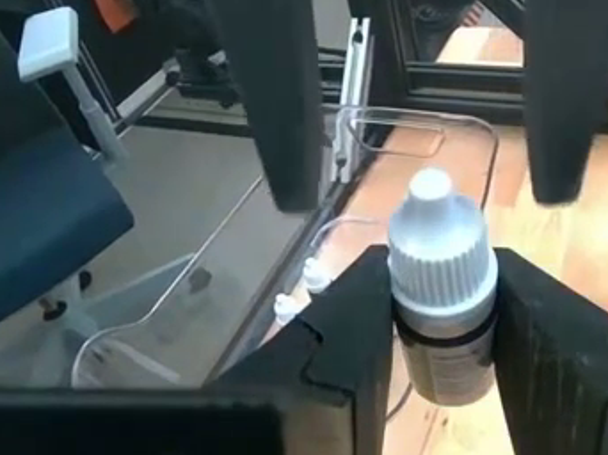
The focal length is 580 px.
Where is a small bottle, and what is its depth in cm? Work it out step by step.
Pixel: (443, 256)
Opposite edges: (392, 290), (495, 284)
Span in the image = sqrt((495 - 392)^2 + (290 - 284)^2) = 103 px
Real span: about 1.6 cm
Distance from the camera = focal length * real span / span in the image = 580 * 1.6 / 103 = 9.0 cm
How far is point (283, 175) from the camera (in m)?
0.079
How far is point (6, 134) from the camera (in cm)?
123.6
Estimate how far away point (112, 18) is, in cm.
231.8
